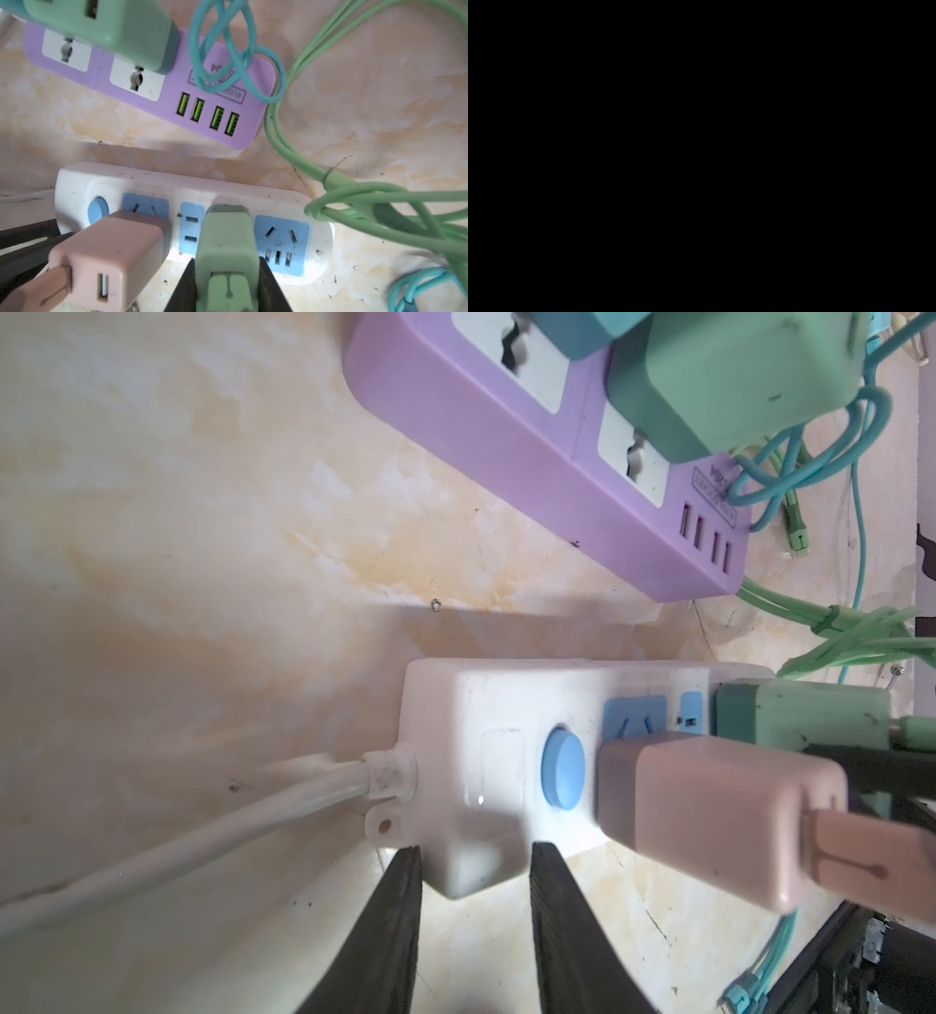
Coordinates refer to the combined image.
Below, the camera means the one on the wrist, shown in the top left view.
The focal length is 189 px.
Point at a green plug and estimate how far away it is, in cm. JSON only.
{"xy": [227, 247], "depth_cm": 7.4}
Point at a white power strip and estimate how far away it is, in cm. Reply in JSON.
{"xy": [139, 181], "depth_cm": 12.6}
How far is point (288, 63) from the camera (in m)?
0.13
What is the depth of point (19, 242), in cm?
13.2
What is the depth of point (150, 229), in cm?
11.2
